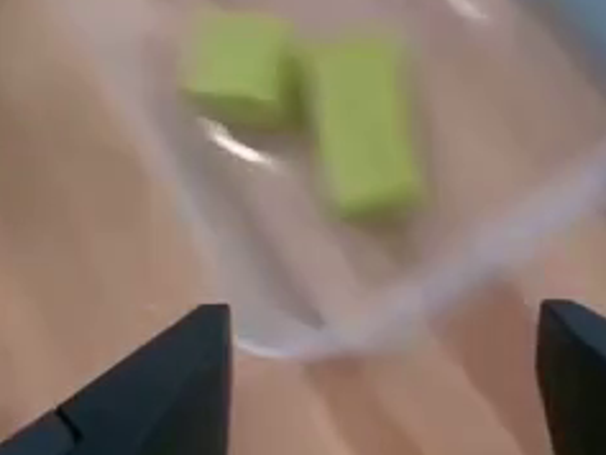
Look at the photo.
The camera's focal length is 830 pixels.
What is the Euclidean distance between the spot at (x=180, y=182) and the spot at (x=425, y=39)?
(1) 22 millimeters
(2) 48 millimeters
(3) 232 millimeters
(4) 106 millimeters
4
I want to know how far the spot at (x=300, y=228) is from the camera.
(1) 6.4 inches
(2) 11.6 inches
2
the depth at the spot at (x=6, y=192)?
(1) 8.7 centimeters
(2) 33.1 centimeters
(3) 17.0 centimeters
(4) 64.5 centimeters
2
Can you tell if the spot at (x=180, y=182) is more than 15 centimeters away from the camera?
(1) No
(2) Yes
2
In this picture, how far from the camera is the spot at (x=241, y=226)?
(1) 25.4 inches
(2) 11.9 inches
2
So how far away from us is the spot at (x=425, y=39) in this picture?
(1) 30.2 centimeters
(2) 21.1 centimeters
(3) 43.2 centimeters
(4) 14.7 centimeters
1
